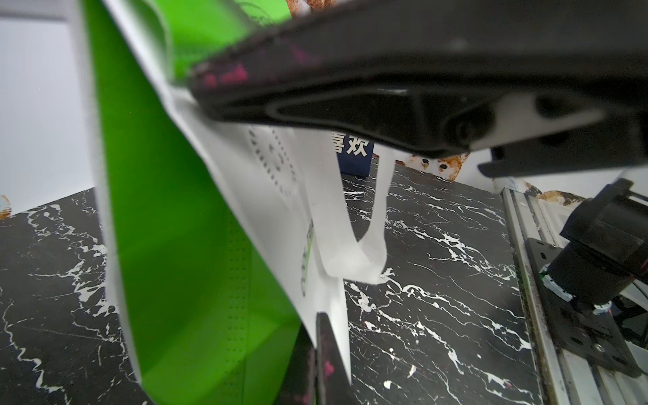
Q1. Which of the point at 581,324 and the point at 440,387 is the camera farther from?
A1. the point at 581,324

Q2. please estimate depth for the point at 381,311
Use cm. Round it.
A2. 28 cm

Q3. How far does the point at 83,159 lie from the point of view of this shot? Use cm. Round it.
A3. 42 cm

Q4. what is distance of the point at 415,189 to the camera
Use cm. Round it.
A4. 53 cm

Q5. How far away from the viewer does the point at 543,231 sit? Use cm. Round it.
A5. 44 cm

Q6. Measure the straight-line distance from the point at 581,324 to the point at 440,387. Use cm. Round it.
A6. 22 cm

